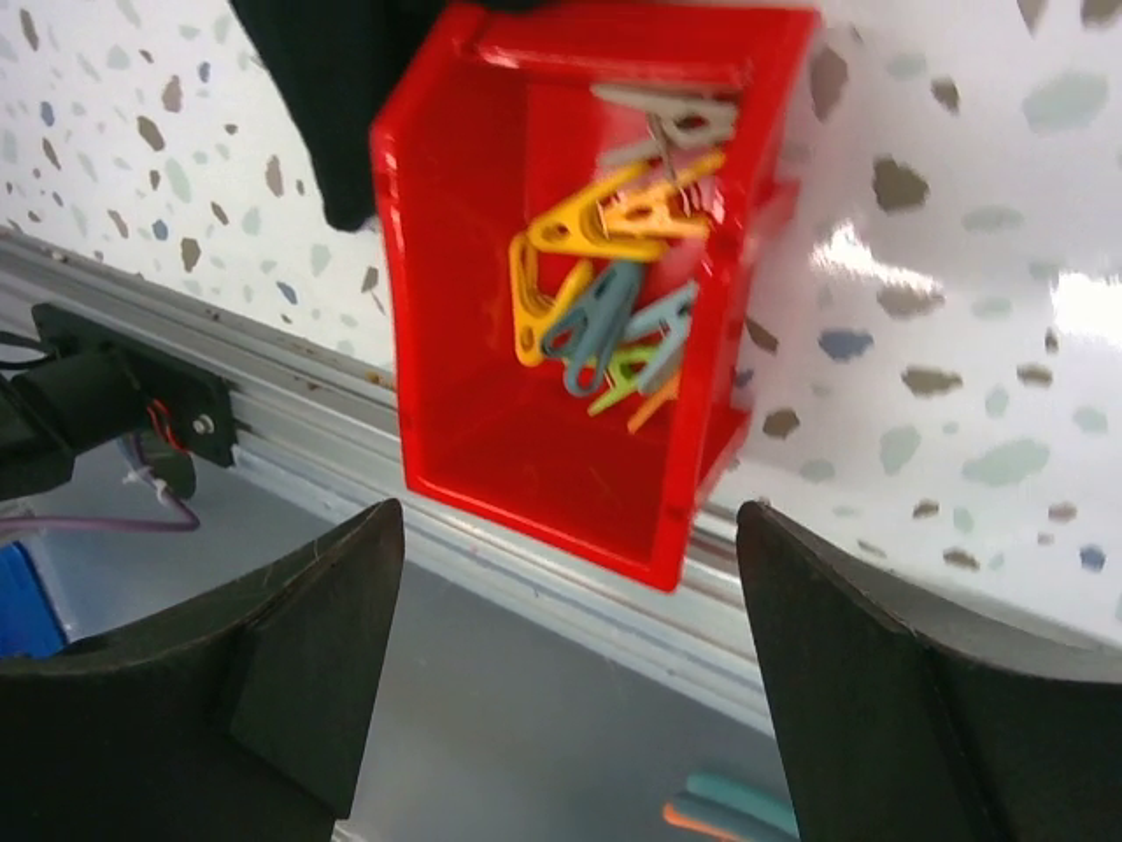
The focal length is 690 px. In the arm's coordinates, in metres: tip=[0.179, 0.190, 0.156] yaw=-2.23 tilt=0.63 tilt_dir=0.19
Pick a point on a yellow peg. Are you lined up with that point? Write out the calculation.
Yellow peg: pixel (637, 214)
Where the gripper would land if lowered vertically: (682, 397)
Gap right in the picture: about -0.045 m
Gap up in the picture: about 0.038 m
Picture right, in the arm's axes = (cos(yaw), sin(yaw)) = (cos(-2.23), sin(-2.23)) = (-0.612, -0.790)
Picture up, in the arm's axes = (-sin(yaw), cos(yaw)) = (0.790, -0.612)
Move = gap right * picture right + gap up * picture up = -0.045 * (-0.612, -0.790) + 0.038 * (0.790, -0.612) = (0.058, 0.012) m
New position = tip + move = (0.179, 0.190) + (0.058, 0.012) = (0.237, 0.202) m
Distance to move = sqrt(0.058^2 + 0.012^2) = 0.059 m
Lined up (within 0.02 m)? 0.059 >= 0.02, so no
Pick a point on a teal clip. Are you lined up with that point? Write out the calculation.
Teal clip: pixel (586, 334)
Where the gripper would land if lowered vertically: (682, 397)
Gap right in the picture: about -0.058 m
Gap up in the picture: about -0.006 m (measured parallel to the ground, though from here the point appears above the landing spot)
Picture right, in the arm's axes = (cos(yaw), sin(yaw)) = (cos(-2.23), sin(-2.23)) = (-0.612, -0.790)
Picture up, in the arm's axes = (-sin(yaw), cos(yaw)) = (0.790, -0.612)
Move = gap right * picture right + gap up * picture up = -0.058 * (-0.612, -0.790) + (-0.006) * (0.790, -0.612) = (0.031, 0.049) m
New position = tip + move = (0.179, 0.190) + (0.031, 0.049) = (0.210, 0.239) m
Distance to move = sqrt(0.031^2 + 0.049^2) = 0.058 m
Lined up (within 0.02 m)? 0.058 >= 0.02, so no
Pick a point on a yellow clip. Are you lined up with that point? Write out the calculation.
Yellow clip: pixel (570, 228)
Where the gripper would land if lowered vertically: (682, 397)
Gap right in the picture: about -0.070 m
Gap up in the picture: about 0.032 m
Picture right, in the arm's axes = (cos(yaw), sin(yaw)) = (cos(-2.23), sin(-2.23)) = (-0.612, -0.790)
Picture up, in the arm's axes = (-sin(yaw), cos(yaw)) = (0.790, -0.612)
Move = gap right * picture right + gap up * picture up = -0.070 * (-0.612, -0.790) + 0.032 * (0.790, -0.612) = (0.068, 0.036) m
New position = tip + move = (0.179, 0.190) + (0.068, 0.036) = (0.247, 0.226) m
Distance to move = sqrt(0.068^2 + 0.036^2) = 0.077 m
Lined up (within 0.02 m)? 0.077 >= 0.02, so no
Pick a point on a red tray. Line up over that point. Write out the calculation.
Red tray: pixel (493, 130)
Where the gripper would land if lowered vertically: (682, 397)
Gap right in the picture: about -0.097 m
Gap up in the picture: about 0.066 m
Picture right, in the arm's axes = (cos(yaw), sin(yaw)) = (cos(-2.23), sin(-2.23)) = (-0.612, -0.790)
Picture up, in the arm's axes = (-sin(yaw), cos(yaw)) = (0.790, -0.612)
Move = gap right * picture right + gap up * picture up = -0.097 * (-0.612, -0.790) + 0.066 * (0.790, -0.612) = (0.112, 0.036) m
New position = tip + move = (0.179, 0.190) + (0.112, 0.036) = (0.291, 0.226) m
Distance to move = sqrt(0.112^2 + 0.036^2) = 0.118 m
Lined up before moving (within 0.02 m)? 0.118 >= 0.02, so no
